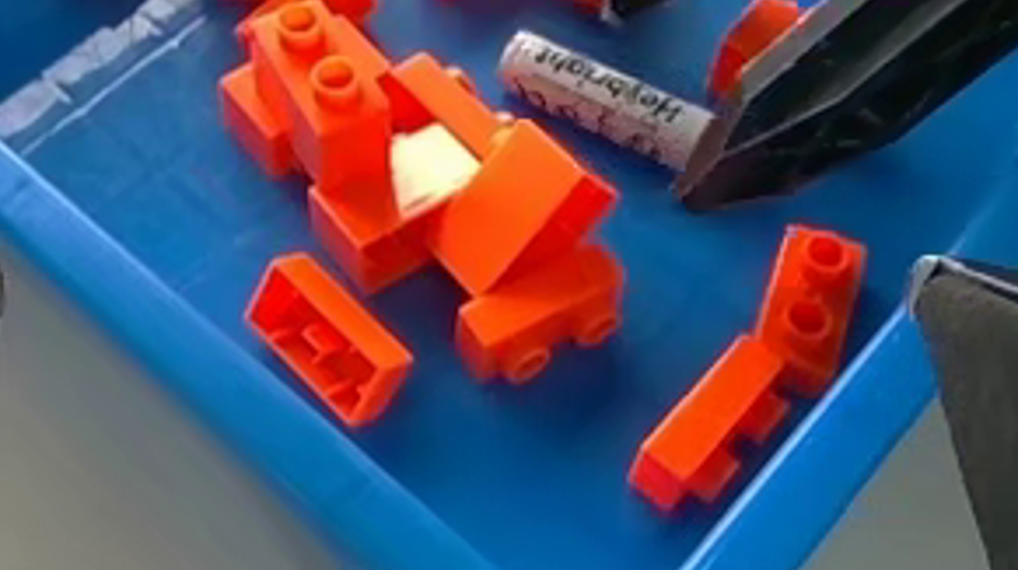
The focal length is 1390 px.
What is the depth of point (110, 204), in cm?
26.5
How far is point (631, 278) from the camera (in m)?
0.25
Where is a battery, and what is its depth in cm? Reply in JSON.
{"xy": [571, 89], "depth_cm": 26.3}
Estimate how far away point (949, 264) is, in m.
0.10
